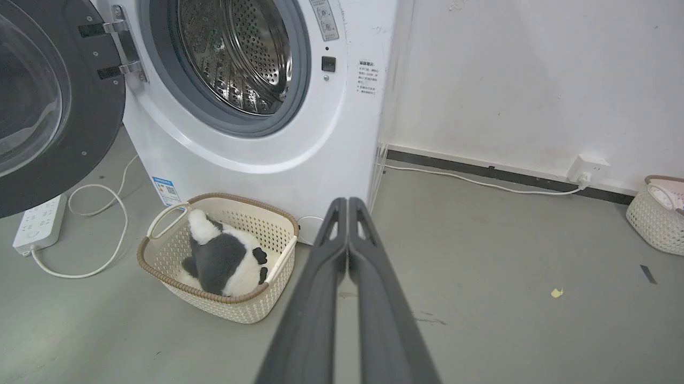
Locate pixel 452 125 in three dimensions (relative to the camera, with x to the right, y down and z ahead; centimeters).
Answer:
(39.0, -23.8, 93.5)

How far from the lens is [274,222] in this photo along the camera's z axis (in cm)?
64.0

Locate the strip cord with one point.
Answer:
[123,236]

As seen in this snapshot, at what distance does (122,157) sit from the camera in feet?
3.411

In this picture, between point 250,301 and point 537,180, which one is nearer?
point 250,301

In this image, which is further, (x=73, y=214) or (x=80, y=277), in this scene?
(x=73, y=214)

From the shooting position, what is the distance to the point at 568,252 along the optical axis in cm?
75.8

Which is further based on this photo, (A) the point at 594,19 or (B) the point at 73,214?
(B) the point at 73,214

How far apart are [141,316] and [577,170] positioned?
1334mm

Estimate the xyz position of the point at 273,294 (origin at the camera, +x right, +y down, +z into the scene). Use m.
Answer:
(-0.140, 0.207, 0.536)

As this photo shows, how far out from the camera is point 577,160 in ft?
2.892

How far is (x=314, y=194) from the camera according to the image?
1.891 feet

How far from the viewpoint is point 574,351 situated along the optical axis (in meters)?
0.548

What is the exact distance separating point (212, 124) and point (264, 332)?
0.459 m

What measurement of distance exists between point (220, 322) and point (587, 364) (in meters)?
0.782

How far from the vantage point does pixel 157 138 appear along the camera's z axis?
2.009 feet

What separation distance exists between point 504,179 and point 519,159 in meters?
0.093

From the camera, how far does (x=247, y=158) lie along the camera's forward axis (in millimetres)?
590
